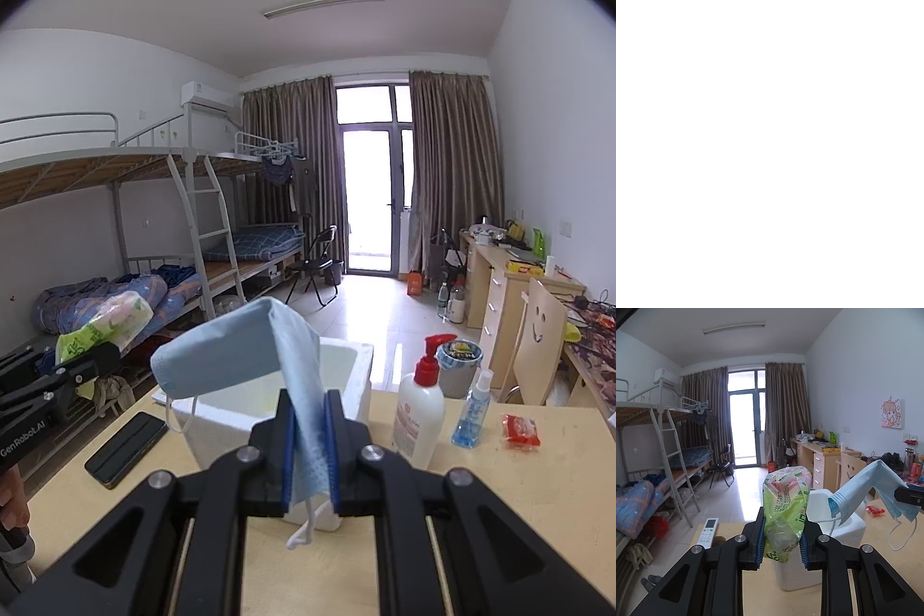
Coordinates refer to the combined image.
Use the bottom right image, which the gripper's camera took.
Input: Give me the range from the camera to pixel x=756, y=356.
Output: Roughly 312.7 cm from the viewpoint.
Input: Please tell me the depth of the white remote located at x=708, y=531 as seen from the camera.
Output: Roughly 41.8 cm from the viewpoint.
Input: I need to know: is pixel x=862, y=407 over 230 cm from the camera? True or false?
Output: False
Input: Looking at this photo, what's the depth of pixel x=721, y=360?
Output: 304.9 cm, roughly.
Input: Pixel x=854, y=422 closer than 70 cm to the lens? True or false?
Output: False
